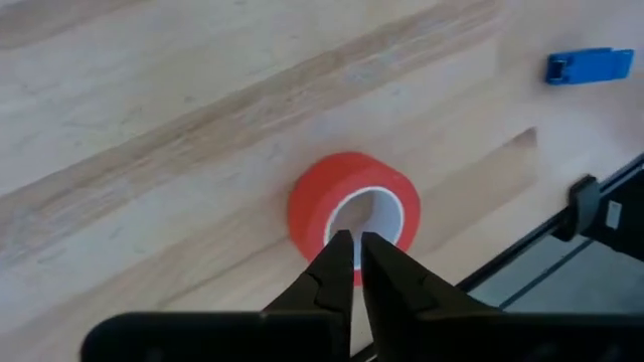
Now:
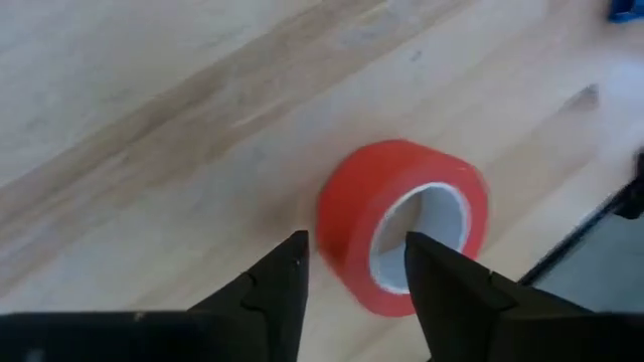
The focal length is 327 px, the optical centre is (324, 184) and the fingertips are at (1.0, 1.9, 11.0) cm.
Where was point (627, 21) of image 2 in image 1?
[560, 85]
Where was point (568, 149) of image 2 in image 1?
[510, 176]
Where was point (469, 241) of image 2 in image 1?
[402, 235]
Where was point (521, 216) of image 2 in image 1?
[466, 226]
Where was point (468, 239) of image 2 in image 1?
[402, 233]
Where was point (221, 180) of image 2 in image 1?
[248, 164]
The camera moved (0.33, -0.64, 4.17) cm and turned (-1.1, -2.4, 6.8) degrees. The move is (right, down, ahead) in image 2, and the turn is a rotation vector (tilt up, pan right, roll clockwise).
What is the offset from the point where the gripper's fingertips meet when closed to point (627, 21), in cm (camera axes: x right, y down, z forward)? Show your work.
Match in image 1: (560, 85)
Lens distortion: small
Corrected for the turn = (560, 85) rotated by (1.1, 2.4, -6.8) degrees = (569, 46)
Disparity in x = 569 − 627 = -58 px
Pixels from centre = 569 − 324 = 245 px
Depth = (focal length × move right − pixels from centre × move ahead) ÷ disparity = (327 × 0.33 − 245 × 4.17) ÷ (-58) = (107.91 − 1021.65) ÷ (-58) = -913.74 ÷ (-58) = 15.8 cm
Right of the camera ≈ 14.8 cm
Down from the camera ≈ -8.0 cm
Offset = (right, down, depth) − fingertips = (14.8, -8.0, 15.8) − (1.0, 1.9, 11.0) = (13.8, -9.9, 4.8) cm
Between the fingers? no
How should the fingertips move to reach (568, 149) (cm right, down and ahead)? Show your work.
Match in image 1: (510, 176)
Lens distortion: small
Corrected for the turn = (510, 176) rotated by (1.1, 2.4, -6.8) degrees = (526, 146)
Disparity in x = 526 − 568 = -42 px
Pixels from centre = 526 − 324 = 202 px
Depth = (focal length × move right − pixels from centre × move ahead) ÷ disparity = (327 × 0.33 − 202 × 4.17) ÷ (-42) = (107.91 − 842.34) ÷ (-42) = -734.43 ÷ (-42) = 17.5 cm
Right of the camera = (x − centre x) × depth ÷ focal length = (568 − 324) × 17.5 ÷ 327 = 13.1 cm
Down from the camera = (y − centre y) × depth ÷ focal length = (149 − 184) × 17.5 ÷ 327 = -1.9 cm
Offset = (right, down, depth) − fingertips = (13.1, -1.9, 17.5) − (1.0, 1.9, 11.0) = (12.1, -3.8, 6.5) cm
Between the fingers? no
